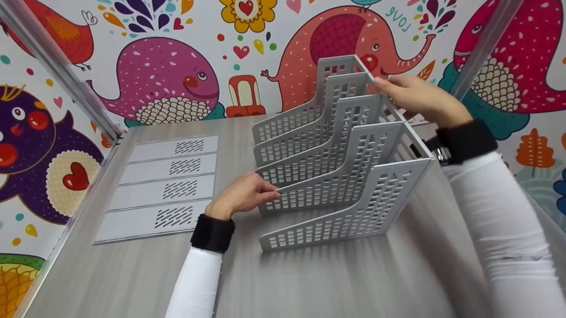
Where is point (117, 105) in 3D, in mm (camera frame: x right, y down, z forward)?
(-539, -161, 750)

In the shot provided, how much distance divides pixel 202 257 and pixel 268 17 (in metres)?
0.576

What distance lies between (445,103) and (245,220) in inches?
18.02

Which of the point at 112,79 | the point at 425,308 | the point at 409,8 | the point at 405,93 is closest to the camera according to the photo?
the point at 405,93

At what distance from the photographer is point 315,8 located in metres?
0.588

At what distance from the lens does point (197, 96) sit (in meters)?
0.751

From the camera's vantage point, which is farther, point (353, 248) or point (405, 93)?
point (353, 248)

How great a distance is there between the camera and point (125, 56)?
2.090 ft

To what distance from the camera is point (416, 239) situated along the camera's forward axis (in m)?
0.494

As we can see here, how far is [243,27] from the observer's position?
1.996ft

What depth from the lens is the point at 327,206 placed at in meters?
0.556

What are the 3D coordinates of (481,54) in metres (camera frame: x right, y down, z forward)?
(0.590, -0.299, 0.687)

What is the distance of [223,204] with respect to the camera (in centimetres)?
41.4

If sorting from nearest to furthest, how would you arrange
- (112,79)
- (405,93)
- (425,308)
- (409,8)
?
(405,93), (425,308), (409,8), (112,79)

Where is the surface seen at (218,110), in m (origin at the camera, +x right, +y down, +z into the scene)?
(-0.223, -0.154, 0.796)

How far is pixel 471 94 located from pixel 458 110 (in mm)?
579

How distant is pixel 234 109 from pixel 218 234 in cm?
49.6

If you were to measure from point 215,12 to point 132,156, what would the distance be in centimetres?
48.4

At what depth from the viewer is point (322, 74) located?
567 millimetres

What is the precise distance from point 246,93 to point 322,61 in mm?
305

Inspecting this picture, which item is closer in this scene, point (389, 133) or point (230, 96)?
point (389, 133)

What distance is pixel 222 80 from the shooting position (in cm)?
71.2

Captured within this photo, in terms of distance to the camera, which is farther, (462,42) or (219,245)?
(462,42)
